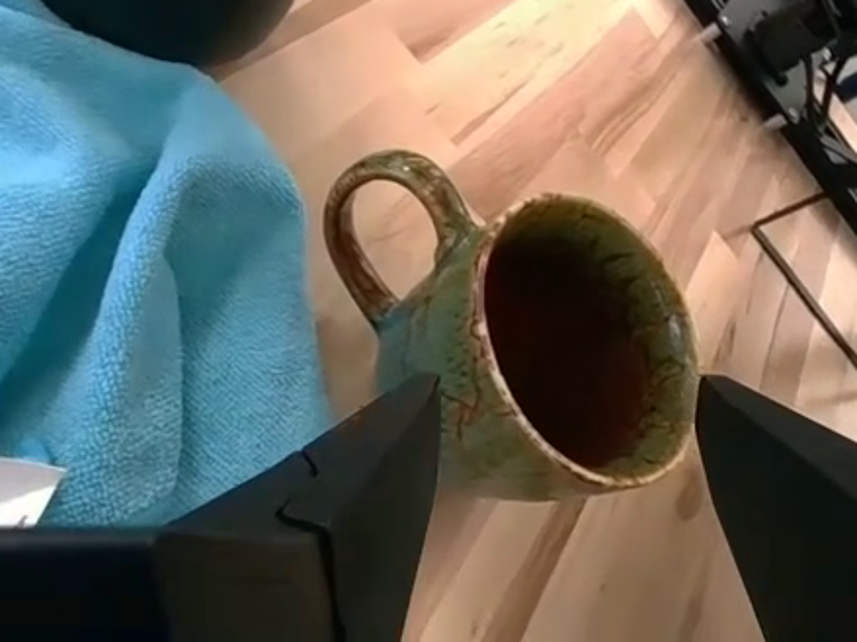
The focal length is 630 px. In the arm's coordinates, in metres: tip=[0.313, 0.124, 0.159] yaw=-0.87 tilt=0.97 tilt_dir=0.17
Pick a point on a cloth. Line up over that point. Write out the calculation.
Cloth: pixel (104, 340)
Where the gripper would land: (274, 509)
Error right in the picture ≈ -0.071 m
Error up in the picture ≈ 0.039 m
Picture right, in the arm's axes = (cos(yaw), sin(yaw)) = (cos(-0.87), sin(-0.87)) = (0.645, -0.764)
Picture up, in the arm's axes = (-sin(yaw), cos(yaw)) = (0.764, 0.645)
Move = error right × picture right + error up × picture up = -0.071 × (0.645, -0.764) + 0.039 × (0.764, 0.645) = (-0.016, 0.079) m
New position = tip + move = (0.313, 0.124) + (-0.016, 0.079) = (0.297, 0.203) m
Distance to move = √((-0.016)² + 0.079²) = 0.081 m
Lined up before moving (within 0.02 m)? 0.081 ≥ 0.02, so no
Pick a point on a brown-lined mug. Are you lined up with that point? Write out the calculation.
Brown-lined mug: pixel (543, 319)
Where the gripper would land: (274, 509)
Error right in the picture ≈ 0.083 m
Error up in the picture ≈ 0.079 m
Picture right, in the arm's axes = (cos(yaw), sin(yaw)) = (cos(-0.87), sin(-0.87)) = (0.645, -0.764)
Picture up, in the arm's axes = (-sin(yaw), cos(yaw)) = (0.764, 0.645)
Move = error right × picture right + error up × picture up = 0.083 × (0.645, -0.764) + 0.079 × (0.764, 0.645) = (0.114, -0.012) m
New position = tip + move = (0.313, 0.124) + (0.114, -0.012) = (0.427, 0.112) m
Distance to move = √(0.114² + (-0.012)²) = 0.115 m
Lined up (within 0.02 m)? 0.115 ≥ 0.02, so no
